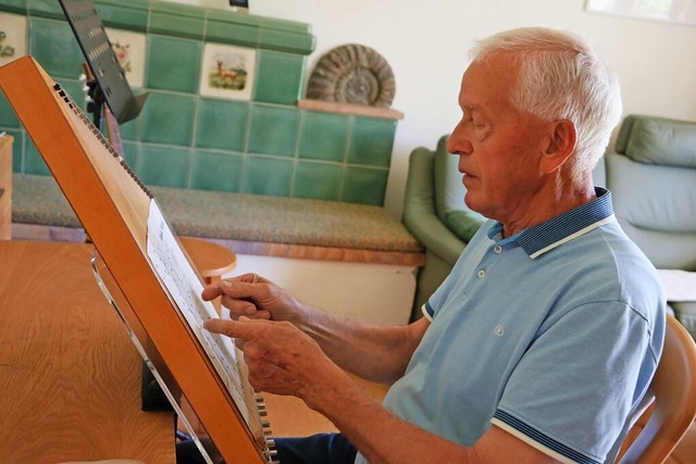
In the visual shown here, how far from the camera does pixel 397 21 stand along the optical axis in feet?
11.4

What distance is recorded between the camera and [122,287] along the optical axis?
700mm

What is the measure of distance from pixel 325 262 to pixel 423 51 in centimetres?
116

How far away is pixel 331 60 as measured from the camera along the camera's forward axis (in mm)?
3408

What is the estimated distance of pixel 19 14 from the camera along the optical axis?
9.91 ft

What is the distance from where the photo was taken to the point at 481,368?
1.10 meters

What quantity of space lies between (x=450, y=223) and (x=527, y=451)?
2.22 m

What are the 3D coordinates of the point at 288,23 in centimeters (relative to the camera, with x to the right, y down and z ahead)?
(-26, -90, 324)

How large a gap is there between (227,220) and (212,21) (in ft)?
2.83

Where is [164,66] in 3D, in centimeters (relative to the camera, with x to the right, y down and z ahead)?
(-78, -70, 318)

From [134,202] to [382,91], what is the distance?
8.89 feet

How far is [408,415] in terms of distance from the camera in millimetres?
1210

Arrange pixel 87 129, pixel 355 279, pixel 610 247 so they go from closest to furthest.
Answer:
pixel 87 129
pixel 610 247
pixel 355 279

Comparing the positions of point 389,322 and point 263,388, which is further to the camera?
point 389,322

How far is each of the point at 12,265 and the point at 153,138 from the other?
1858 mm

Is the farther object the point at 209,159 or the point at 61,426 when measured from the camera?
the point at 209,159

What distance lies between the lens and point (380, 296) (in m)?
3.19

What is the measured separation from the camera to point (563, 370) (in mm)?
946

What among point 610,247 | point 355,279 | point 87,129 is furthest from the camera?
point 355,279

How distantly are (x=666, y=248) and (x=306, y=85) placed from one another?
1.90 meters

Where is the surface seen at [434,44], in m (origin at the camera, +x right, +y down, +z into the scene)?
(0.41, -0.88, 3.53)

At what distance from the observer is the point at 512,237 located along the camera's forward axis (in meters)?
1.18

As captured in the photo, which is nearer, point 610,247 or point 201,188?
point 610,247
